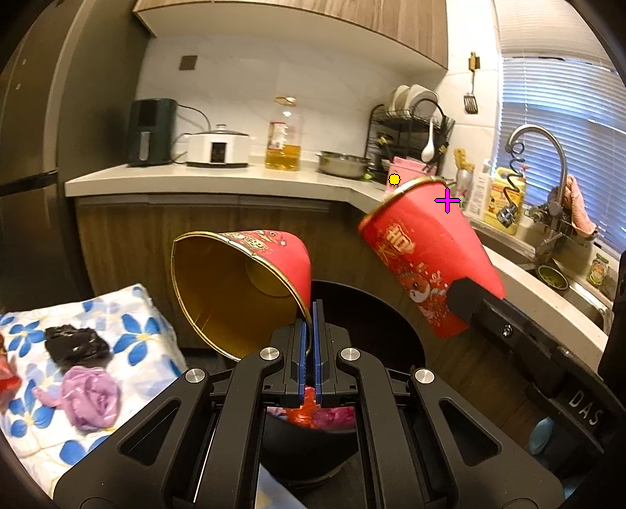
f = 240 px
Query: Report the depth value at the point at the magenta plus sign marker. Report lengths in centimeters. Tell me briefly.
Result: It's roughly 12.0 centimetres from the lens.
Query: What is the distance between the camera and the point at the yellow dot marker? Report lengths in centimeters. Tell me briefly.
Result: I'd say 75.1 centimetres.
